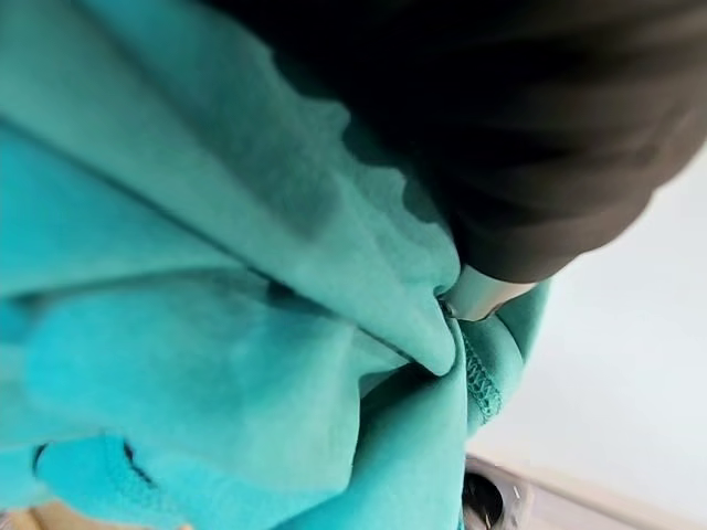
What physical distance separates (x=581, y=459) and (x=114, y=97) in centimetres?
50.2

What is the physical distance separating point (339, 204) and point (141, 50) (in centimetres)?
3.5

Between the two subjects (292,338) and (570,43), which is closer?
(570,43)

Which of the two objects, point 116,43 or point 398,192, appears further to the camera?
point 398,192

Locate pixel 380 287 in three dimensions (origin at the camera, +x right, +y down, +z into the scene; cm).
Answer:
(0.4, 0.1, 7.0)

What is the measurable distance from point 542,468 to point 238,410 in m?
0.469

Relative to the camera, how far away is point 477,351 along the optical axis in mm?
103

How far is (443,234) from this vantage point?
7.8 cm

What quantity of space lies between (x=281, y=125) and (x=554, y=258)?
6.7 centimetres

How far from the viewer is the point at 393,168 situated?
7.2 centimetres

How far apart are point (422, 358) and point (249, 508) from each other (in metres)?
0.045

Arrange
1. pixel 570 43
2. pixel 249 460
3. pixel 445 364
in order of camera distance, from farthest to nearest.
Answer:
pixel 445 364 → pixel 249 460 → pixel 570 43

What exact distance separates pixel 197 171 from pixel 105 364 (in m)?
0.032

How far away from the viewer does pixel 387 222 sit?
0.072 m

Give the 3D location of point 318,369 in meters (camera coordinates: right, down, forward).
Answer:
(-0.008, 0.016, 0.064)

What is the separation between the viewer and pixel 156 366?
54mm

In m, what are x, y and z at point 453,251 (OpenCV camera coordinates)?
(0.021, -0.008, 0.080)

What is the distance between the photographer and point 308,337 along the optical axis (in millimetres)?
64

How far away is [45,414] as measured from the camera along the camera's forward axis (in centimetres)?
5.1

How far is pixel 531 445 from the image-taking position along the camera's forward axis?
419 millimetres

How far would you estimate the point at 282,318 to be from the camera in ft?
0.205

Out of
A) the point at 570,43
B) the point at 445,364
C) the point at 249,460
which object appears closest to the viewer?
the point at 570,43

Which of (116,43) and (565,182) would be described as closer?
(116,43)
